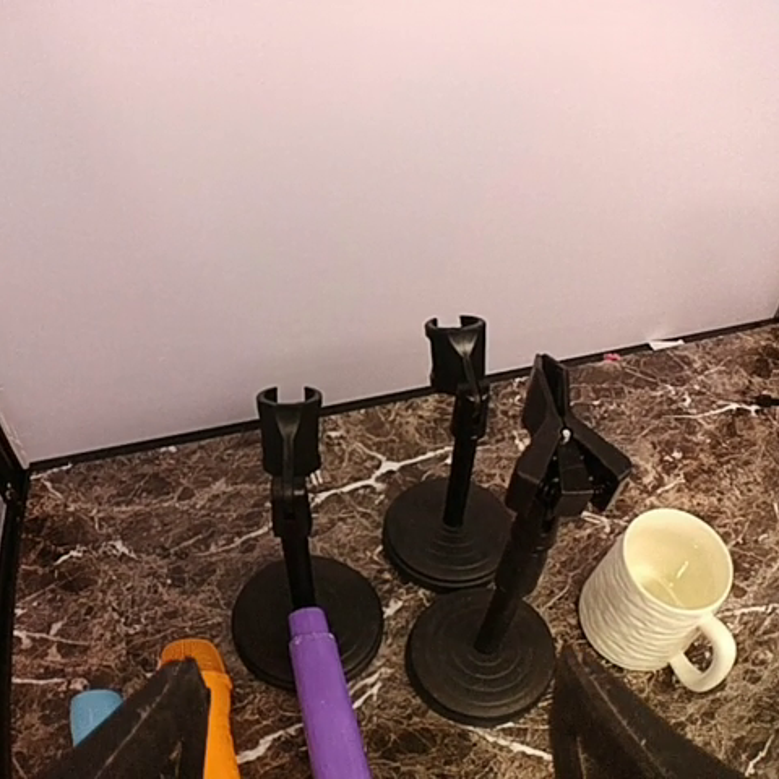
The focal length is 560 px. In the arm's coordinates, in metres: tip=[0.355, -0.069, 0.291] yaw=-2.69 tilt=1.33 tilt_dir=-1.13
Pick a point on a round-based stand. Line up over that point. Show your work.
Round-based stand: pixel (349, 601)
Where the gripper would land: below the image
Offset right in the image ≈ -0.012 m
Offset up in the image ≈ 0.174 m
Image right, in the arm's axes = (cos(yaw), sin(yaw)) = (cos(-2.69), sin(-2.69)) = (-0.900, -0.436)
Image up, in the arm's axes = (-sin(yaw), cos(yaw)) = (0.436, -0.900)
Move = offset right · image right + offset up · image up = -0.012 · (-0.900, -0.436) + 0.174 · (0.436, -0.900) = (0.087, -0.151) m
Target = tip + move = (0.355, -0.069) + (0.087, -0.151) = (0.442, -0.220) m
Length of the move = √(0.087² + (-0.151)²) = 0.174 m
Lined up already (within 0.02 m)? 0.174 ≥ 0.02, so no
